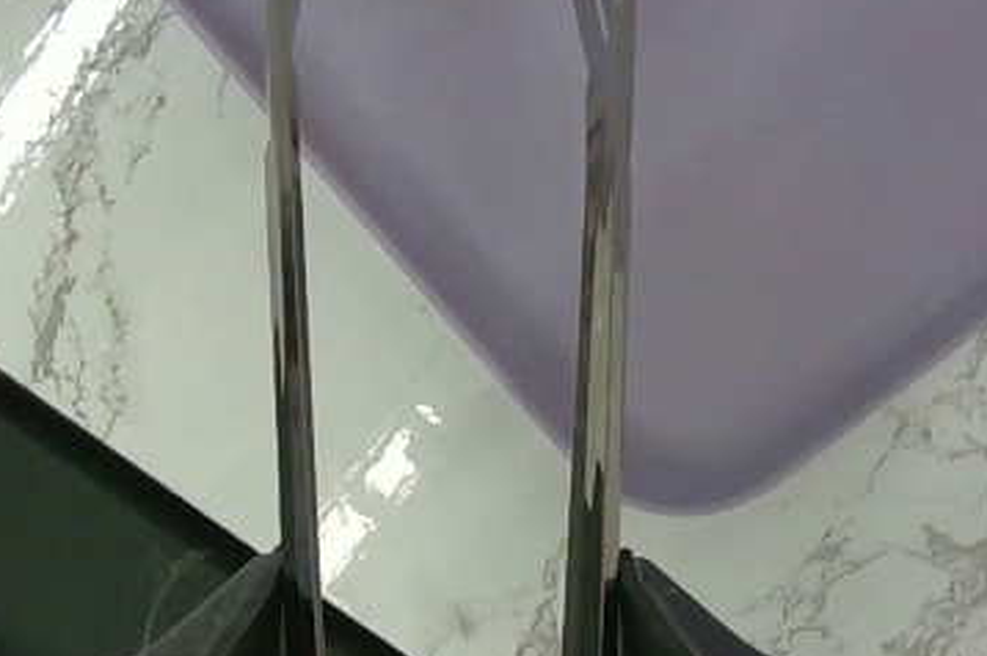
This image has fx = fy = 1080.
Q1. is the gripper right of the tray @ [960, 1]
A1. no

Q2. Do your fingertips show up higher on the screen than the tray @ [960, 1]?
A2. no

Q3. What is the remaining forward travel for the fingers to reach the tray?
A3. about 14.3 centimeters

